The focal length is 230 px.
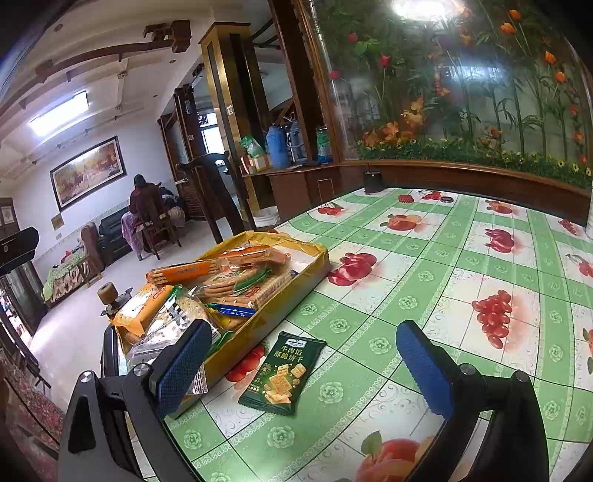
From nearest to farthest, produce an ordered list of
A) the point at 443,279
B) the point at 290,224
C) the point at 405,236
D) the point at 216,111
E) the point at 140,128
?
the point at 443,279, the point at 405,236, the point at 290,224, the point at 216,111, the point at 140,128

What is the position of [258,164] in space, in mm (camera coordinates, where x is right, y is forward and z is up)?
(-393, 1900, 802)

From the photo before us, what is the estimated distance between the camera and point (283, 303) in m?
0.25

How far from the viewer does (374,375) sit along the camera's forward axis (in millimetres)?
171

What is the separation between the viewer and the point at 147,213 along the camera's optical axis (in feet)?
8.14

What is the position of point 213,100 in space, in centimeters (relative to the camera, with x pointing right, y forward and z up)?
(-95.6, 190.0, 166.0)

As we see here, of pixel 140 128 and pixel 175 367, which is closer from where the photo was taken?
pixel 175 367

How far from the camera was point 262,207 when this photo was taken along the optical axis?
2.23 meters

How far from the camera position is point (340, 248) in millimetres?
380

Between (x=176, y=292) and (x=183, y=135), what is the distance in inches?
153.35

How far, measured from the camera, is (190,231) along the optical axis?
11.150 ft

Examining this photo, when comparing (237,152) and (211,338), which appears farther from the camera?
(237,152)

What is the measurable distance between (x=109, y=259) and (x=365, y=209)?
14.680ft

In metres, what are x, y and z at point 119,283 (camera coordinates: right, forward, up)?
(-2.455, 2.308, -0.382)

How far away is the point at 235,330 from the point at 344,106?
153.4 centimetres

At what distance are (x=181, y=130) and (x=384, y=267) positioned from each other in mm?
4018

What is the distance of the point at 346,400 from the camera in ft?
0.52

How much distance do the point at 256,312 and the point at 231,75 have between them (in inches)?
93.13

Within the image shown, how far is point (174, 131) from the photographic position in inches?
145.51

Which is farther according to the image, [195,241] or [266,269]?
[195,241]

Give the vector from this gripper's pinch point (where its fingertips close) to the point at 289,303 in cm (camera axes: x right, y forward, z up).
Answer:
(-1.6, 13.2, -2.1)

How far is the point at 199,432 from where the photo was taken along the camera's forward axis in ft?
0.46

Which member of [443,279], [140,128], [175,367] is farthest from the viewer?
[140,128]

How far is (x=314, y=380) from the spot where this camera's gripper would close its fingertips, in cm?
9.2

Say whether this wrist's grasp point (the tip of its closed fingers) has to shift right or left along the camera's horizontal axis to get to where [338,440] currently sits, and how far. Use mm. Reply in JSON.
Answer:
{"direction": "right", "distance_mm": 26}

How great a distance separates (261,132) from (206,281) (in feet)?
7.15

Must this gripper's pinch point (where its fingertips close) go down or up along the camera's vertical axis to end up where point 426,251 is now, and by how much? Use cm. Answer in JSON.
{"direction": "up", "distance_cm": 4.2}
